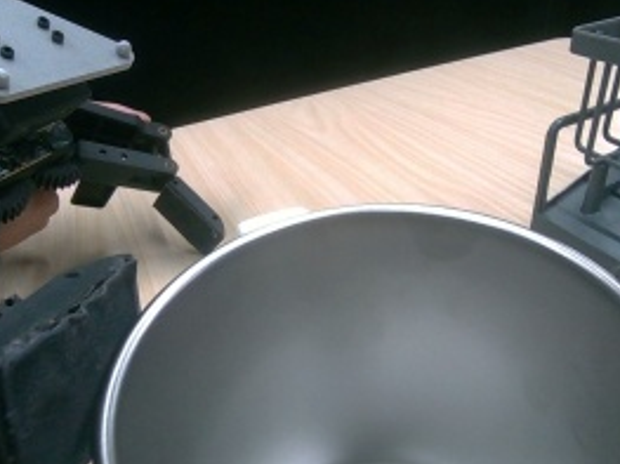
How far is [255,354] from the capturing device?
8.9 cm

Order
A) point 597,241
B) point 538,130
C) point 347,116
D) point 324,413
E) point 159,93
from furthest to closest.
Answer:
point 159,93
point 347,116
point 538,130
point 597,241
point 324,413

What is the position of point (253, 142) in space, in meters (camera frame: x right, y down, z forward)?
(-0.043, -0.069, 0.398)

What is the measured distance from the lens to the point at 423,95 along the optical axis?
0.454 m

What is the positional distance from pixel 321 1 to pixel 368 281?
100.2 cm

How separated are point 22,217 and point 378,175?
205 mm

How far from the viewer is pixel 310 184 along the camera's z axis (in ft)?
1.102

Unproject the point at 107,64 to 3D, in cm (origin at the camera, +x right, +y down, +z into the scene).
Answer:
(-7.8, -6.5, 20.1)

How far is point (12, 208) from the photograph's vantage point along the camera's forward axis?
0.721ft

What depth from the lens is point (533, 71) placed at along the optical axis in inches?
18.95

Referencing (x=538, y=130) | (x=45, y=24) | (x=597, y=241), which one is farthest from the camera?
(x=538, y=130)

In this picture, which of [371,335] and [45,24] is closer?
[371,335]

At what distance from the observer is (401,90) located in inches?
18.31

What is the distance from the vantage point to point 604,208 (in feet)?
0.812

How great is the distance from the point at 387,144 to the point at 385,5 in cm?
81.1

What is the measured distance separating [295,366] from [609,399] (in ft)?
0.166

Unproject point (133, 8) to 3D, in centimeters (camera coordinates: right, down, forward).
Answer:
(-28.0, -35.6, 82.5)

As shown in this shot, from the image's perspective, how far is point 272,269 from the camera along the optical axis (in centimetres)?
8.7

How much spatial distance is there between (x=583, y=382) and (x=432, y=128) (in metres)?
0.336

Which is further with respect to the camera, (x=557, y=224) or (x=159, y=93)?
(x=159, y=93)

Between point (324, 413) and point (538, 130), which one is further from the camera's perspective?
point (538, 130)

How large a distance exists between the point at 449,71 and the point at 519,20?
973 mm

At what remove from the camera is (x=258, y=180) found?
1.137ft
